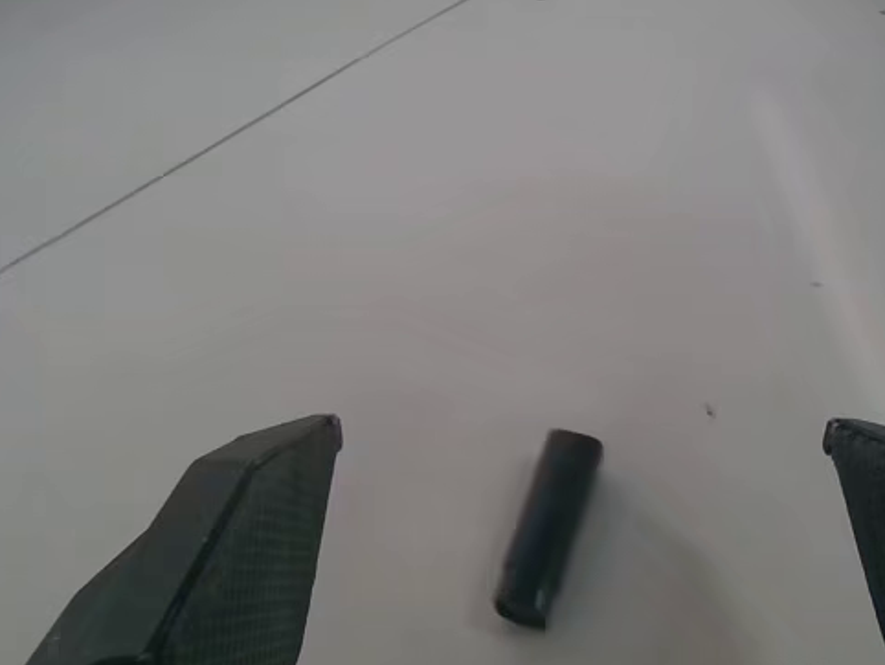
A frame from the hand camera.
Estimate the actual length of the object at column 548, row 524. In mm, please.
About 33 mm.

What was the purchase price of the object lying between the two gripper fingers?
The price of the object cannot be determined from the photograph.

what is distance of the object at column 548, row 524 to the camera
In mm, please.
About 116 mm.

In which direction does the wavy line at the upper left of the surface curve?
The line at the upper left is not wavy; it is essentially straight.

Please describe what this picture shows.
The picture shows a small black cylindrical object lying on a pale surface between two dark gripper fingers, with a thin dark line crossing the surface at the upper left.

